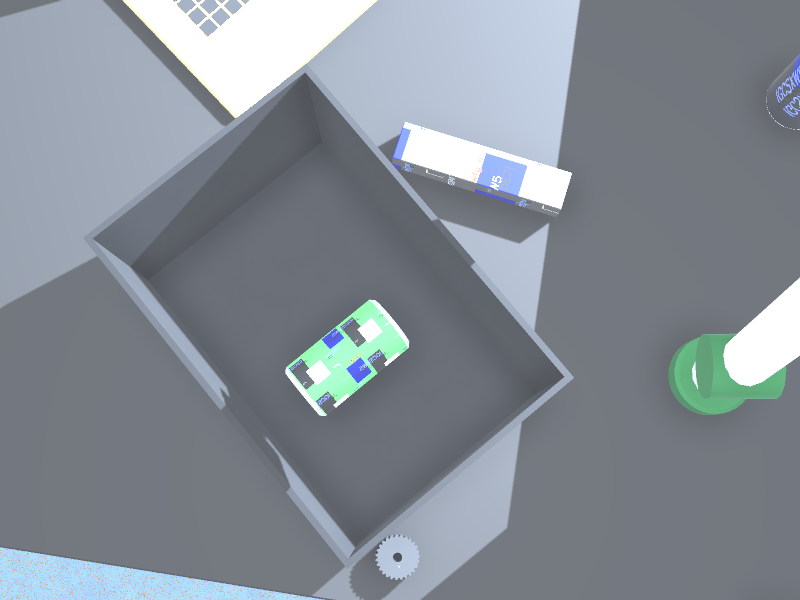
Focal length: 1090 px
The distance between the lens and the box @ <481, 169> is 1.188m.
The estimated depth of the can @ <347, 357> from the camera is 1.124m.
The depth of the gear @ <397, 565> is 1.137m.
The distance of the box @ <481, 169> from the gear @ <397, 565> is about 0.432m.
